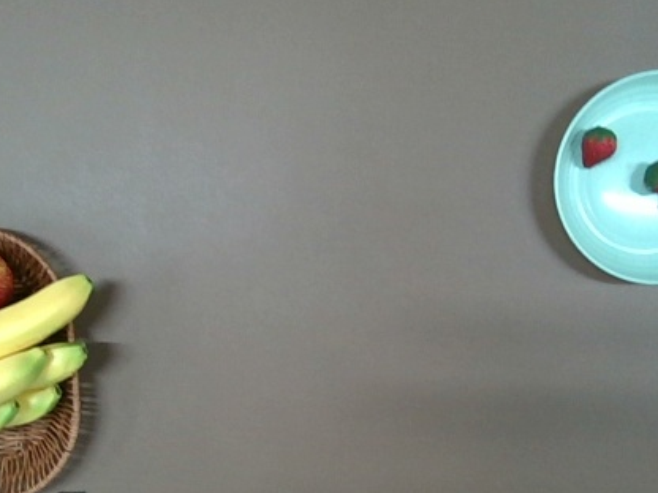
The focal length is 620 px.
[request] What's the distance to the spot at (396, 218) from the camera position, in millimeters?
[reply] 611 millimeters
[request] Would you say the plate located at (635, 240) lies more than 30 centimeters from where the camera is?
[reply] yes
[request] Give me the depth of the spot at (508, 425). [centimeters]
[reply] 60.9 centimeters
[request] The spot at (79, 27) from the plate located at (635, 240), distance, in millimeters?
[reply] 580 millimeters
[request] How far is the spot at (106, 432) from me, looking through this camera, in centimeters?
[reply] 60.8 centimeters
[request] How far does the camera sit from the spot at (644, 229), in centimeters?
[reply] 60.5 centimeters
